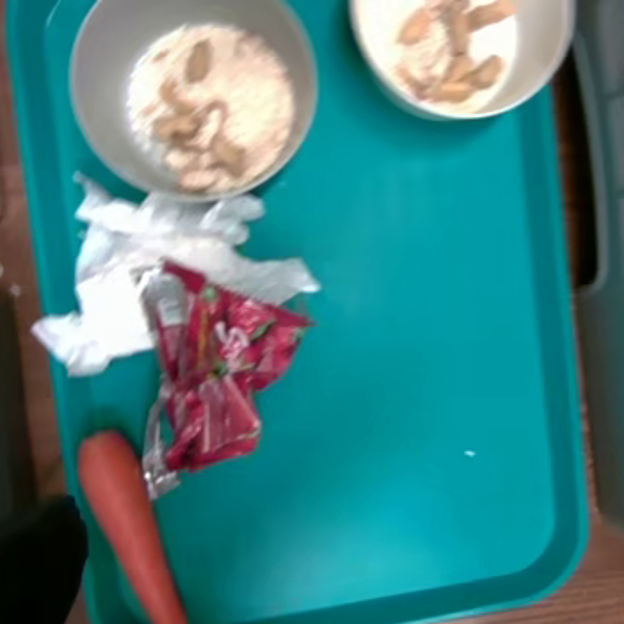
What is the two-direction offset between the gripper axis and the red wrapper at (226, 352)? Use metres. left 0.06, down 0.06
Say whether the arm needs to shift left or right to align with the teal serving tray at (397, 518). right
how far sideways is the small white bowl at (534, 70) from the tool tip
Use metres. right 0.10
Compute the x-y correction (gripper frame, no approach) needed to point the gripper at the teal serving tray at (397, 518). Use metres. right 0.02, down 0.20
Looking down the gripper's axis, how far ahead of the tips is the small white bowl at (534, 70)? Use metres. 0.29
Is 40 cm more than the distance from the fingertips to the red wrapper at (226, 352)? yes
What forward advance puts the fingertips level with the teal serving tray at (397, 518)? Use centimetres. 20
